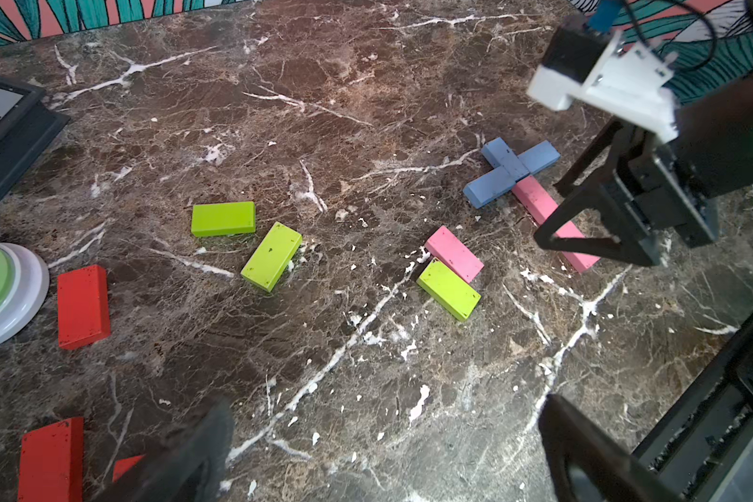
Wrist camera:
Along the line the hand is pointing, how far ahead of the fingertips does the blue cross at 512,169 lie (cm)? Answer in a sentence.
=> Projected onto the approach axis, the distance from the fingertips to the blue cross at 512,169 comes to 33.4 centimeters.
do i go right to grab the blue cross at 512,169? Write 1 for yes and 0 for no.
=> 1
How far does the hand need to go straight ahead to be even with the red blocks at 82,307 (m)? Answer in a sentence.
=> In the pointing direction, the distance still to close between the jaws and the red blocks at 82,307 is 0.151 meters.
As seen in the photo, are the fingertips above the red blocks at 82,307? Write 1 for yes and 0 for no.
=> 0.
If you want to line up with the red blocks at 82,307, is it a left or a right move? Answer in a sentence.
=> To reach the red blocks at 82,307, the hand has to go left.
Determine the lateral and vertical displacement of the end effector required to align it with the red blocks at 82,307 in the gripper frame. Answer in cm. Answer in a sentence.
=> The alignment correction needed for the red blocks at 82,307 in the end effector's frame is 25.5 centimeters left and 8.7 centimeters down.
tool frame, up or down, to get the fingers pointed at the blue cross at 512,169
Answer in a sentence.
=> To aim directly at the blue cross at 512,169, the end effector must shift, in its own frame, down.
